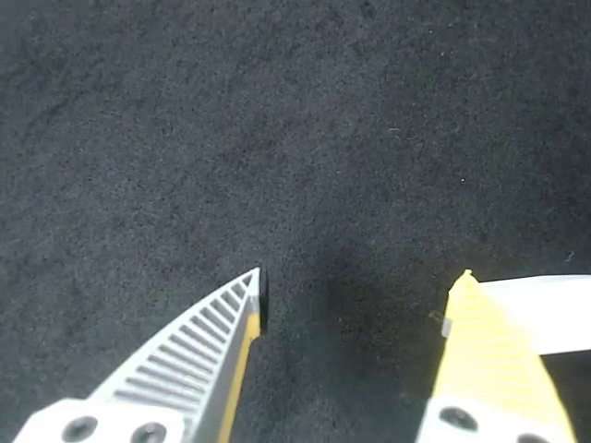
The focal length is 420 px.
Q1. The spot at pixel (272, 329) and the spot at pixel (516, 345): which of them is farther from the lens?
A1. spot at pixel (272, 329)

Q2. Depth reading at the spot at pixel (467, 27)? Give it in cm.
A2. 15.5

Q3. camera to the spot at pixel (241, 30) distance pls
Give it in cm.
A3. 16.1

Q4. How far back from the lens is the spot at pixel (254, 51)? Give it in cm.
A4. 16.0

